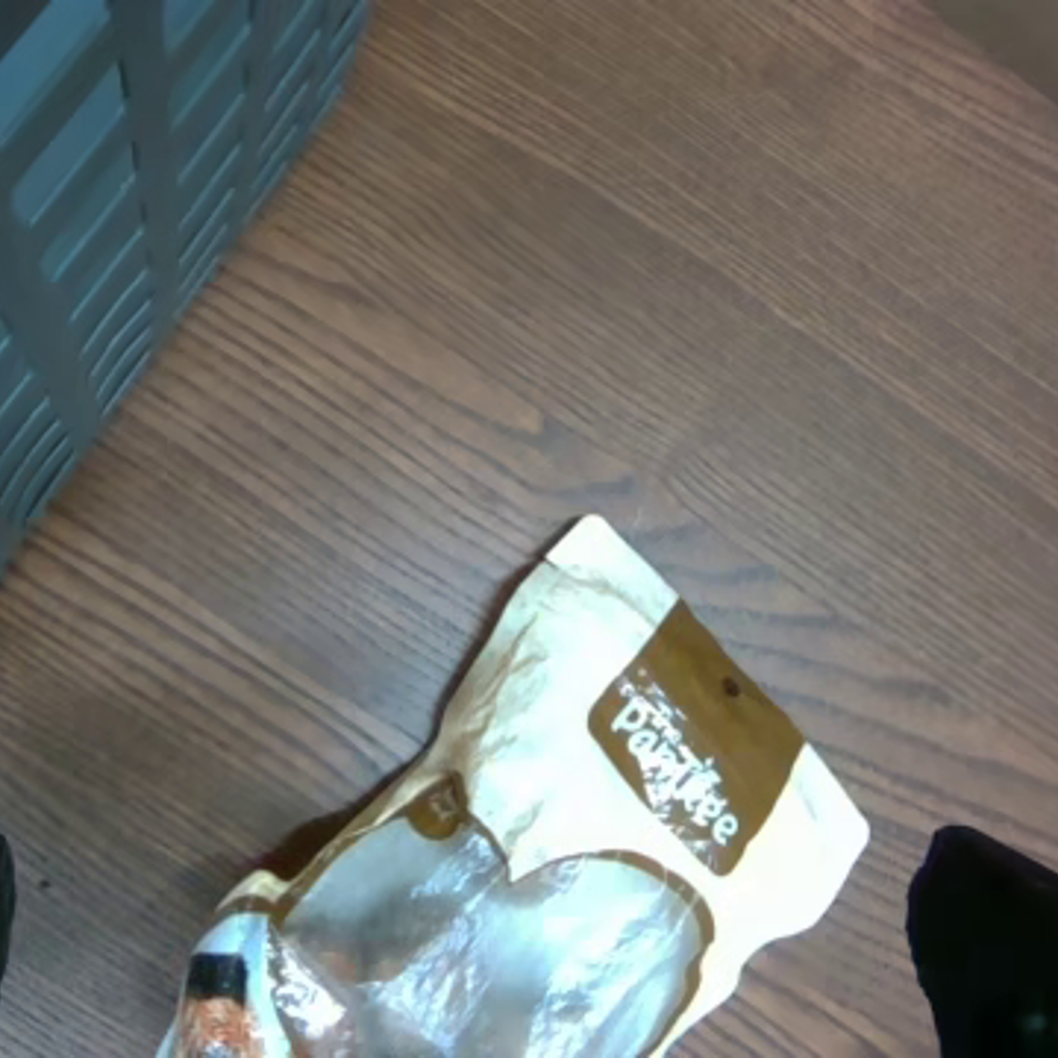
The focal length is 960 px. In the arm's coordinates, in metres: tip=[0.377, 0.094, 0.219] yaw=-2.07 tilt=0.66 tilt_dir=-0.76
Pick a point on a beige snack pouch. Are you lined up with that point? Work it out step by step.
Beige snack pouch: pixel (615, 833)
Going straight down, the gripper lands at: (309, 751)
Error right in the picture ≈ 0.092 m
Error up in the picture ≈ -0.023 m
Picture right, in the arm's axes = (cos(yaw), sin(yaw)) = (cos(-2.07), sin(-2.07)) = (-0.479, -0.878)
Picture up, in the arm's axes = (-sin(yaw), cos(yaw)) = (0.878, -0.479)
Move = error right × picture right + error up × picture up = 0.092 × (-0.479, -0.878) + (-0.023) × (0.878, -0.479) = (-0.064, -0.070) m
New position = tip + move = (0.377, 0.094) + (-0.064, -0.070) = (0.313, 0.024) m
Distance to move = √((-0.064)² + (-0.070)²) = 0.095 m
Lined up (within 0.02 m)? 0.095 ≥ 0.02, so no
